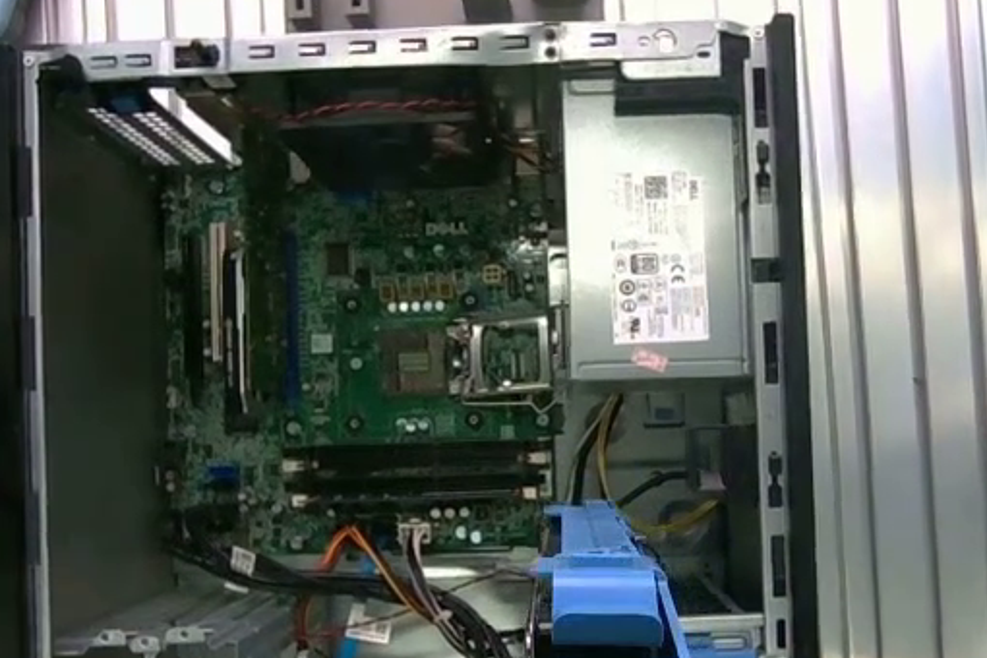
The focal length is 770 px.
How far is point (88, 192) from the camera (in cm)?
38.8
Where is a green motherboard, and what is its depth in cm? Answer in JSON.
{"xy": [362, 364], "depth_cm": 48.0}
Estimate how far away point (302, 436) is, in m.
0.480
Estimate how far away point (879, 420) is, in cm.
50.3
